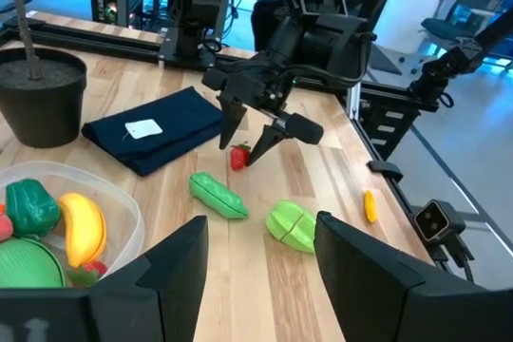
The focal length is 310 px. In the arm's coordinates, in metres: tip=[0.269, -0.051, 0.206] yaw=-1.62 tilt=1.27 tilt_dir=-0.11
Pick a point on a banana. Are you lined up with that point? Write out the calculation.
Banana: at (83, 225)
Where the gripper would land if lowered straight down: below the picture
Offset right in the picture: about -0.123 m
Offset up in the picture: about 0.131 m
Picture right, in the arm's axes = (cos(yaw), sin(yaw)) = (cos(-1.62), sin(-1.62)) = (-0.049, -0.999)
Picture up, in the arm's axes = (-sin(yaw), cos(yaw)) = (0.999, -0.049)
Move = offset right * picture right + offset up * picture up = -0.123 * (-0.049, -0.999) + 0.131 * (0.999, -0.049) = (0.137, 0.116) m
Target = tip + move = (0.269, -0.051) + (0.137, 0.116) = (0.406, 0.065) m
Distance to move = sqrt(0.137^2 + 0.116^2) = 0.180 m
Lined up (within 0.02 m)? 0.180 >= 0.02, so no
